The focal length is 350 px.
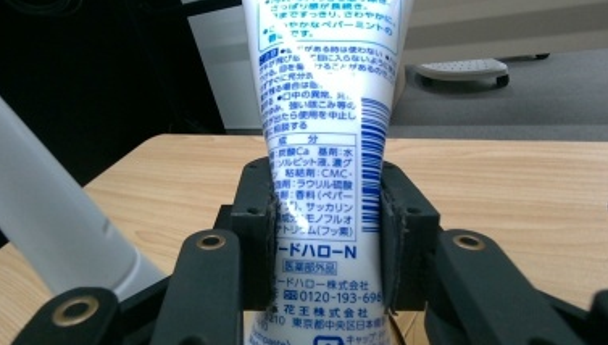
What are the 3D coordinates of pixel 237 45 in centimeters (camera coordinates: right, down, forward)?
(-26.5, -50.8, 138.1)

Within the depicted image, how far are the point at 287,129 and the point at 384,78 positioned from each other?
0.026 meters

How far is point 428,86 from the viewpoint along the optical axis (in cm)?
168.1

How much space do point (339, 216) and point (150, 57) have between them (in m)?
1.412

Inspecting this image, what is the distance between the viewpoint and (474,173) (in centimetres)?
29.4

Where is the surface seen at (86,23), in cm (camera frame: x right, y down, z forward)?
(-72.5, -49.8, 111.6)

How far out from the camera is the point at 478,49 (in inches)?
43.67

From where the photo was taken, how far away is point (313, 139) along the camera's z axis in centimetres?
8.1

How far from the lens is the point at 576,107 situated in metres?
1.268

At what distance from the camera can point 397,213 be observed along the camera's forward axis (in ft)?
0.248

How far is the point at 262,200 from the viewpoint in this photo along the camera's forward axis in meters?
0.078

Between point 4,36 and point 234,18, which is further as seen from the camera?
point 234,18

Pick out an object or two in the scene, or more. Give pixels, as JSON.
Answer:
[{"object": "white toothbrush handle", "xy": [36, 213]}]

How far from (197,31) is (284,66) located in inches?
59.88

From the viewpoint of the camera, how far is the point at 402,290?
0.077 meters

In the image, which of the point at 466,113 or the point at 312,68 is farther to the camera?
the point at 466,113

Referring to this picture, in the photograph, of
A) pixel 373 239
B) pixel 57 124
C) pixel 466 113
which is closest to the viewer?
pixel 373 239

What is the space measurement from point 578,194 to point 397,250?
247 millimetres
